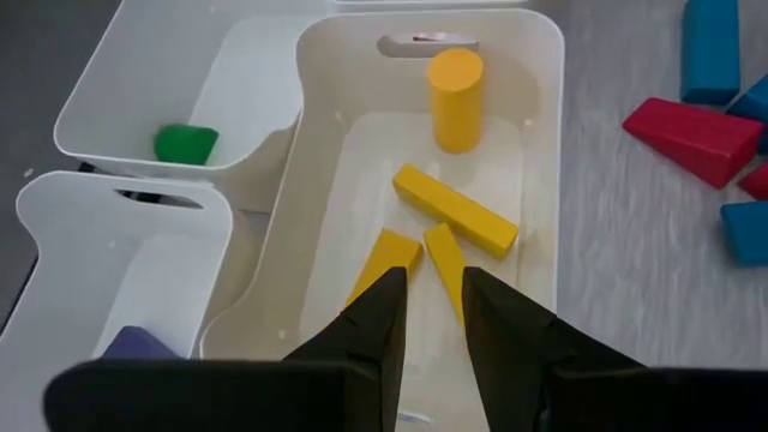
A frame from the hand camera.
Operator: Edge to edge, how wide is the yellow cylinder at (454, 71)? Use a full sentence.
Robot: In reality, the yellow cylinder at (454, 71) is 2.8 cm wide.
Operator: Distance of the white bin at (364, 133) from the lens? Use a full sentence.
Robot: Measured from the camera, the white bin at (364, 133) is 27.4 cm away.
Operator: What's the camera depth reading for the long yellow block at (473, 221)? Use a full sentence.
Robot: In camera coordinates, the long yellow block at (473, 221) has a depth of 21.7 cm.
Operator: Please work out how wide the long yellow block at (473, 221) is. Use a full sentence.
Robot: To grasp the long yellow block at (473, 221), the gripper must open about 1.8 cm.
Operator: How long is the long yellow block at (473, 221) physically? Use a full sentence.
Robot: At full length, the long yellow block at (473, 221) measures close to 7.7 cm.
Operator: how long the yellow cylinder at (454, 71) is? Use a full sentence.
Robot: The longest side of the yellow cylinder at (454, 71) is approximately 6.4 cm.
